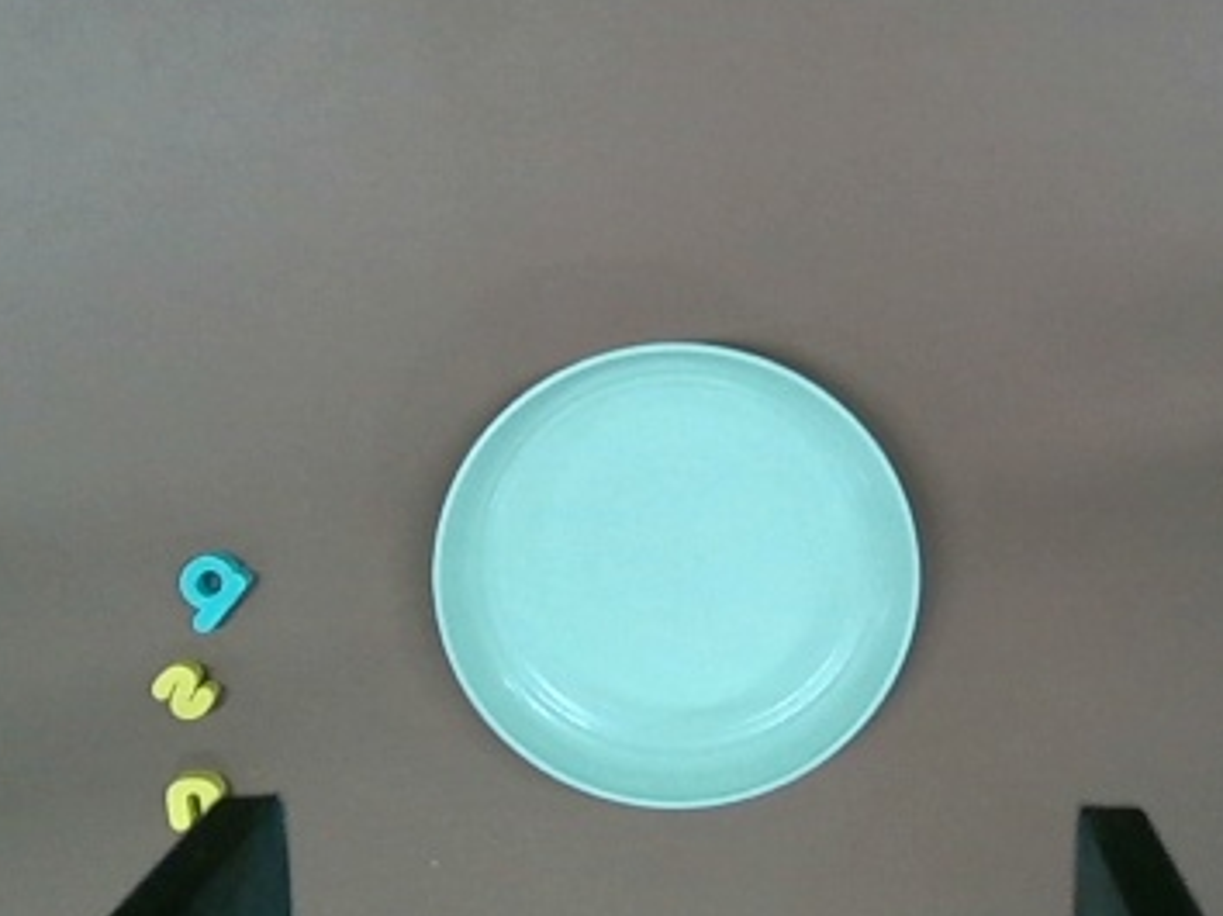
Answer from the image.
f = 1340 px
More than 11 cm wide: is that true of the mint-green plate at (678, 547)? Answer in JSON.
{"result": true}
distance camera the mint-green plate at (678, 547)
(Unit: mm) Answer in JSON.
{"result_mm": 565}
